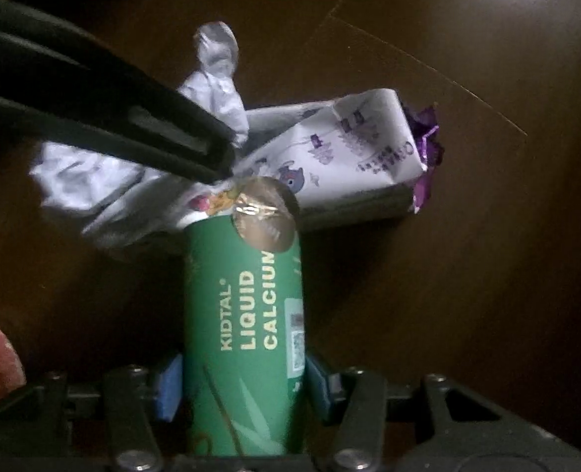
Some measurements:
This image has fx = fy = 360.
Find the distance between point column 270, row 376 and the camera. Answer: Roughly 10.6 centimetres.
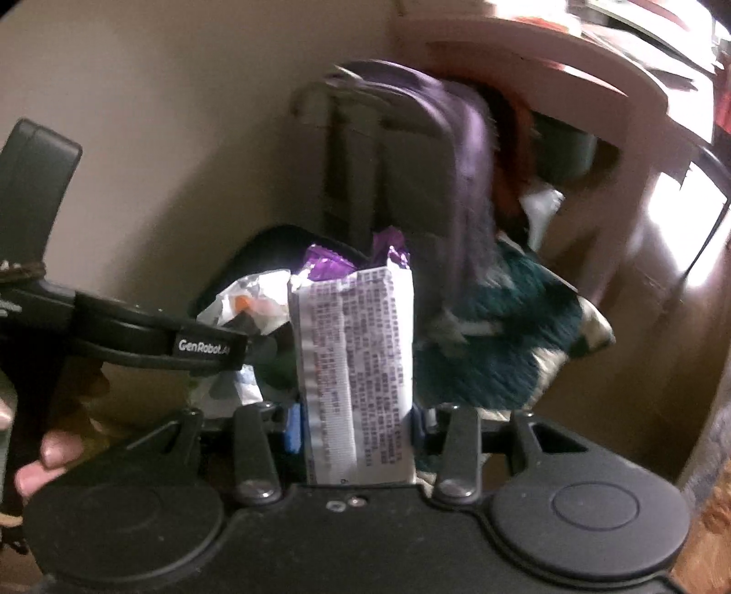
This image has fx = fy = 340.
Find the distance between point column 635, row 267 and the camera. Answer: Roughly 87.4 centimetres.
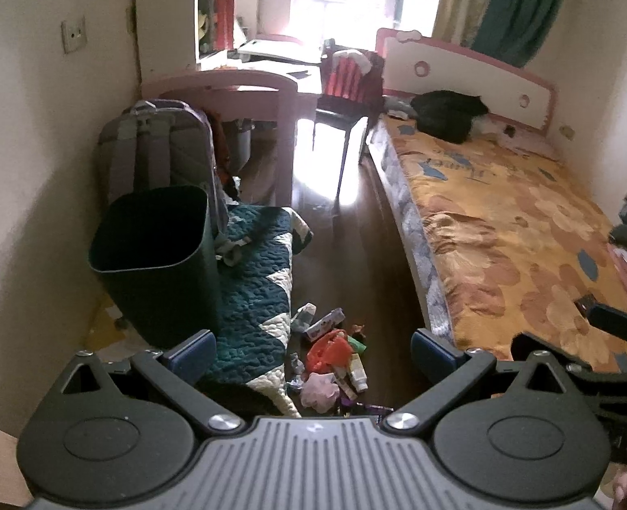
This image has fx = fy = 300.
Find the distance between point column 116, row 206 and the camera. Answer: Roughly 51.2 centimetres.
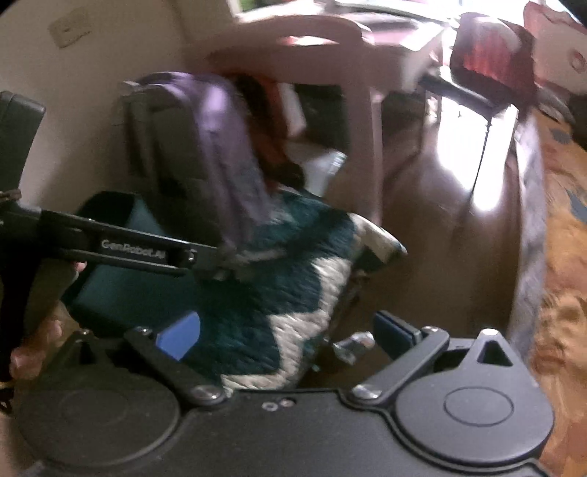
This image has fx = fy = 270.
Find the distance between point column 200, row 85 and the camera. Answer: Roughly 40.0 centimetres.
